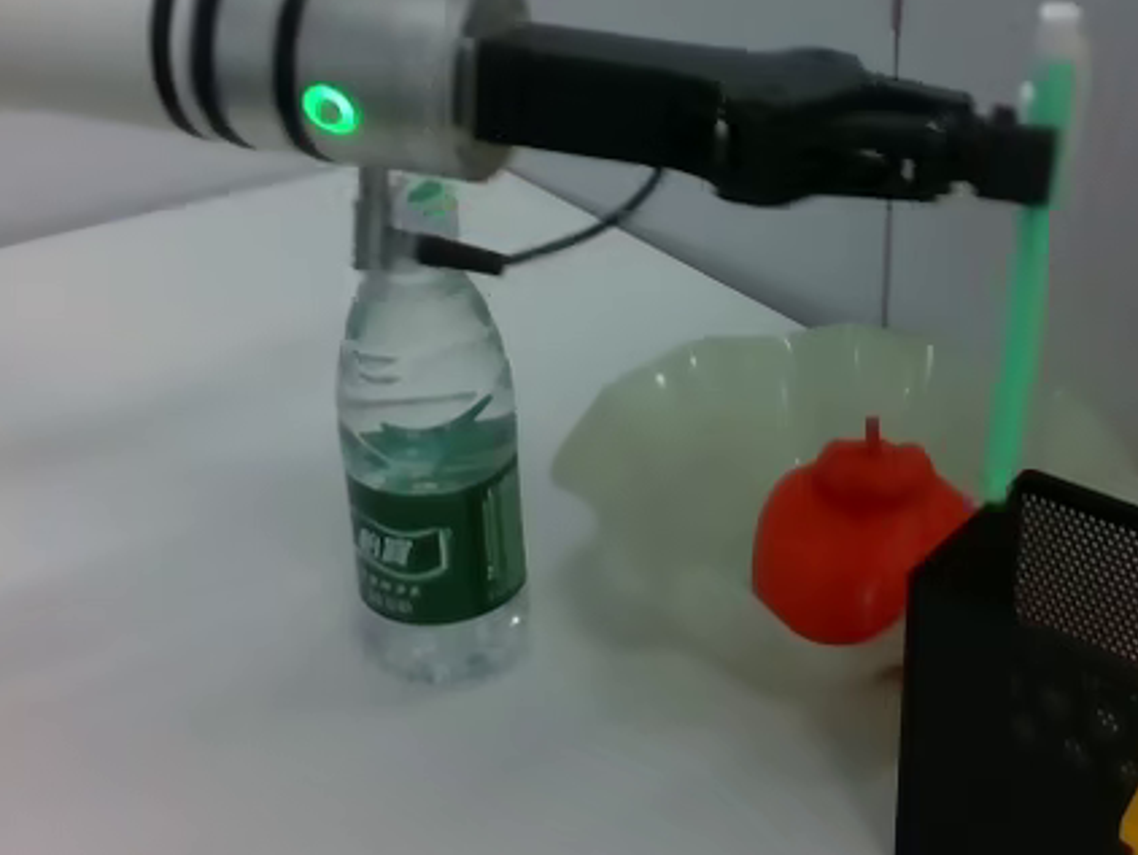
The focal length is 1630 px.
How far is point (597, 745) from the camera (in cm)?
55.0
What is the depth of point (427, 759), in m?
0.545
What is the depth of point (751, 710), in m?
0.566
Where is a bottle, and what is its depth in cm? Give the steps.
Location: (424, 373)
Edge pixels: (342, 433), (514, 420)
Apparent span = √((514 - 342)² + (433 - 420)²) = 172 px
Real span ≈ 5.7 cm
Distance = focal length × real span / apparent span = 1630 × 5.7 / 172 = 54.0 cm
